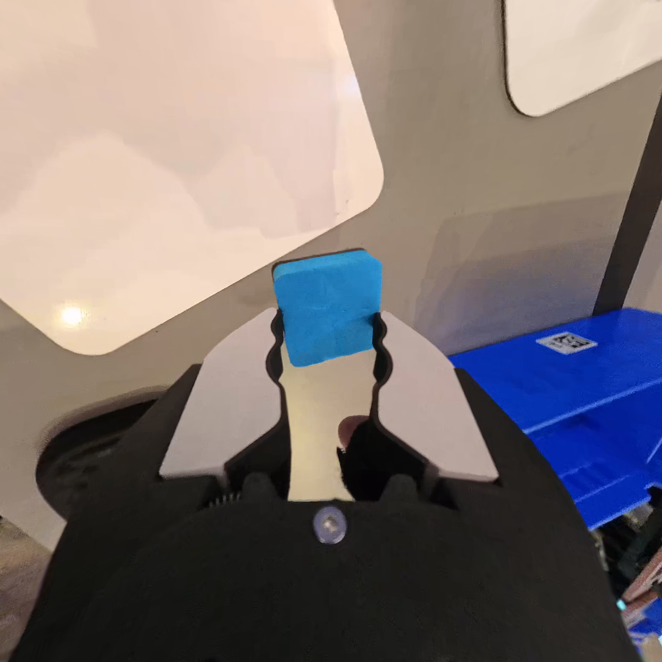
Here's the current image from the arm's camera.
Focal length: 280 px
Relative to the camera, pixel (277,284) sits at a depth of 11.9 cm.
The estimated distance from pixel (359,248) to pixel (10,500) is 31.0 cm.
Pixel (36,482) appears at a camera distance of 20.1 cm.
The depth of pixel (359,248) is 19.6 cm.
